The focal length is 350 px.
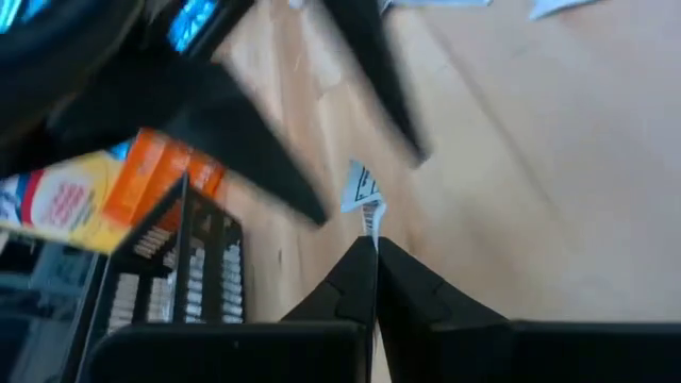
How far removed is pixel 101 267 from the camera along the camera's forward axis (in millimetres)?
423

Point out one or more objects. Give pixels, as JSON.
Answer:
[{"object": "small white packet", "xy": [362, 194]}]

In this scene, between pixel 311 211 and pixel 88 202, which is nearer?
pixel 311 211

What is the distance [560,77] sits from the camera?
0.135 meters

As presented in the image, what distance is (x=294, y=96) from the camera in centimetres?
28.2

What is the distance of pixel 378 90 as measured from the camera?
9.1 cm

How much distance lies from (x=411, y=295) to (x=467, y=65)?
0.459 feet

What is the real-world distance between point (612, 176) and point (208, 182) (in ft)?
0.919

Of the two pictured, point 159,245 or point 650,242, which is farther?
point 159,245

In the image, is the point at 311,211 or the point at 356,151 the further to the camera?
the point at 356,151

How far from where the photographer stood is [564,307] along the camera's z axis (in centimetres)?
10.5

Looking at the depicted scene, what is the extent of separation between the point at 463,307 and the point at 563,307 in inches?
2.53

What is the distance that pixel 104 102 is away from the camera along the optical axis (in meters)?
0.090

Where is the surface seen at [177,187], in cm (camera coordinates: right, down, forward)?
(-10.7, -0.5, 22.2)

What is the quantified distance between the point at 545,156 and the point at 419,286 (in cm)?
8.7

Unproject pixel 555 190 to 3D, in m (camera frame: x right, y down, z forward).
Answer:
(0.075, -0.001, 0.120)

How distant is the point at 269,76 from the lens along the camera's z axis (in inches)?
13.16

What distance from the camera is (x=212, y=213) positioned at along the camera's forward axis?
228 mm
